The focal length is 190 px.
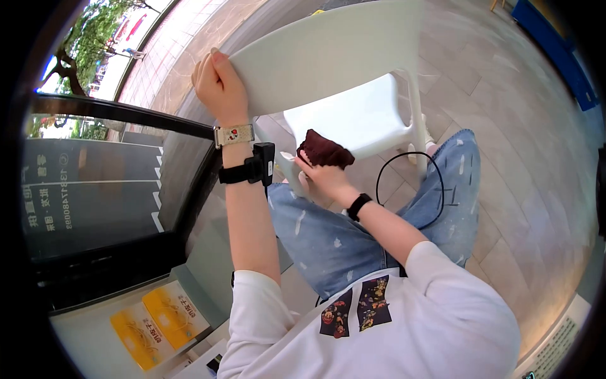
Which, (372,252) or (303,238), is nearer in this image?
(372,252)

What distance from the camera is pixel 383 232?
1.117 ft

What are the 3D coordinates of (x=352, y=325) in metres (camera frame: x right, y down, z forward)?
(0.053, 0.199, 0.242)

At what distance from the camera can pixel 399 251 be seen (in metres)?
0.330

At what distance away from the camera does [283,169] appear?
47.1 centimetres

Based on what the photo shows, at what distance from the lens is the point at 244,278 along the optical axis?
0.821ft

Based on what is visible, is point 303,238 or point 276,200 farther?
point 276,200

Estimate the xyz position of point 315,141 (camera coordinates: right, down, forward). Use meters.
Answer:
(-0.005, -0.125, 0.454)

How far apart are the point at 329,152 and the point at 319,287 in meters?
0.353

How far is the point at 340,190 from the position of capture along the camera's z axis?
1.378ft

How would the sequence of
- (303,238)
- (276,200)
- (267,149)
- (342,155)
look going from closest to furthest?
1. (267,149)
2. (342,155)
3. (303,238)
4. (276,200)

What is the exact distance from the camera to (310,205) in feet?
1.797

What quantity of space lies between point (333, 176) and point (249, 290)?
29.1 cm

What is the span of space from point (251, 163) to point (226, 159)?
0.121 feet

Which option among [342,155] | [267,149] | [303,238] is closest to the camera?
[267,149]

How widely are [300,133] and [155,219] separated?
220.0 cm

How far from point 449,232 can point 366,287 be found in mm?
245

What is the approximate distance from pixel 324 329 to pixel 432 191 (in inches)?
15.75

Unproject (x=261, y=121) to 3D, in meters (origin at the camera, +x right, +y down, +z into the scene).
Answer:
(-0.340, -0.444, 1.095)

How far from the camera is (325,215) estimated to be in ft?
1.751

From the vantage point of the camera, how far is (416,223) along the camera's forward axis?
0.417 m

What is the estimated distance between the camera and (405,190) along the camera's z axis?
0.922 metres
